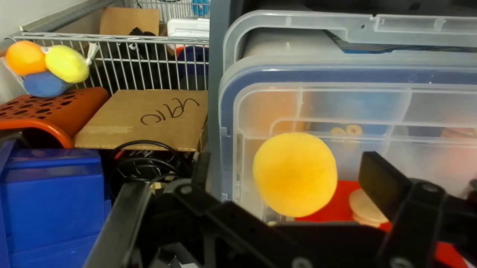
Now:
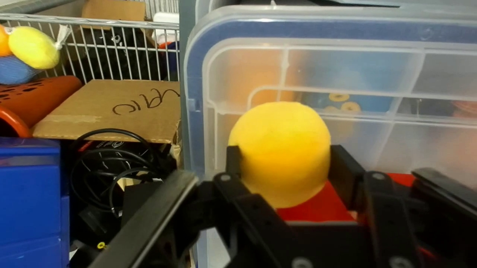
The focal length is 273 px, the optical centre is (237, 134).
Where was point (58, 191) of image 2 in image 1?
[102, 197]
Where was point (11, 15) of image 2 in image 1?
[45, 34]
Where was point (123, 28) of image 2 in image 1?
[146, 44]
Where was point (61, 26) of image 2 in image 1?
[90, 43]
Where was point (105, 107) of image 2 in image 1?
[134, 118]
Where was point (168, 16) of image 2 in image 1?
[182, 22]
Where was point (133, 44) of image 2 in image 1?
[155, 57]
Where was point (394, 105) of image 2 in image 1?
[389, 130]
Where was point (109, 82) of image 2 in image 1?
[133, 93]
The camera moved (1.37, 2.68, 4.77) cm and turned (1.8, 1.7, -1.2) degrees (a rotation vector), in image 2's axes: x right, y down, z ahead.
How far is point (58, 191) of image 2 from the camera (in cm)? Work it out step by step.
In image 1: (102, 197)
Lens distortion: small
Without the rotation = (102, 197) rotated by (-1.8, -1.7, 1.2) degrees = (89, 204)
Disparity in x = 89 - 58 = 31 px
Pixels from centre = 89 - 237 = -148 px
Depth = (focal length * move right - pixels from centre * move ahead) / disparity = (273 * 1.37 - (-148) * 4.77) / 31 = (374.01 - (-705.96)) / 31 = 1079.97 / 31 = 34.8 cm
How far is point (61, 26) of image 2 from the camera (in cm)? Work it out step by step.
In image 1: (90, 43)
Lens distortion: small
Without the rotation = (90, 43) rotated by (-1.8, -1.7, 1.2) degrees = (83, 48)
Disparity in x = 83 - 61 = 22 px
Pixels from centre = 83 - 237 = -154 px
Depth = (focal length * move right - pixels from centre * move ahead) / disparity = (273 * 1.37 - (-154) * 4.77) / 22 = (374.01 - (-734.58)) / 22 = 1108.59 / 22 = 50.4 cm
